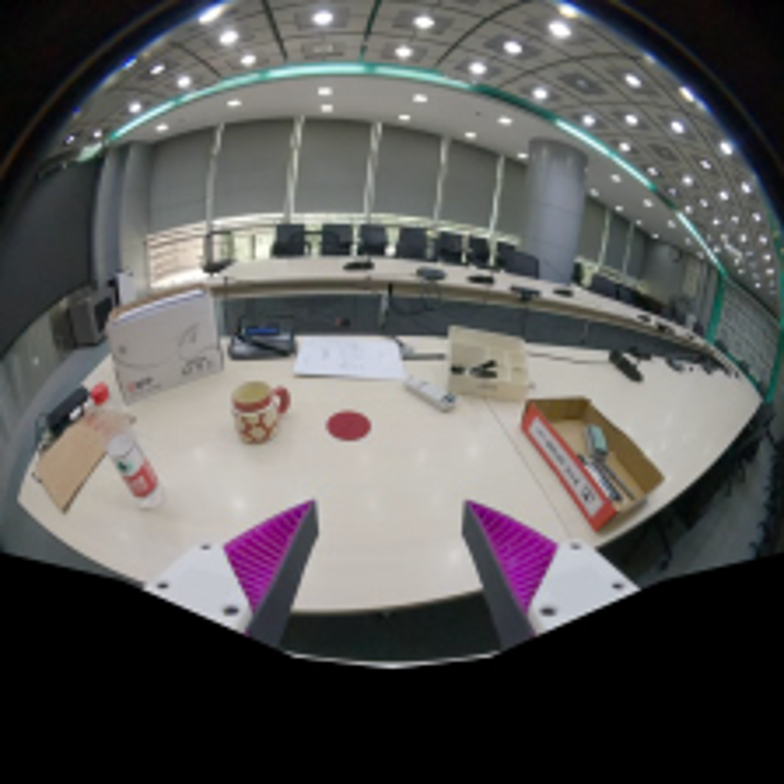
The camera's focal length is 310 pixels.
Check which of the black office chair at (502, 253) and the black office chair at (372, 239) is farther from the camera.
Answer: the black office chair at (502, 253)
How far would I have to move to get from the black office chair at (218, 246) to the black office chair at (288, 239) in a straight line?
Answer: approximately 1296 mm
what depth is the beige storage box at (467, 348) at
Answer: approximately 813 mm
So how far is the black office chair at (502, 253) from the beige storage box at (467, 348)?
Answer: approximately 6052 mm
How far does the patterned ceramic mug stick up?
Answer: approximately 94 mm
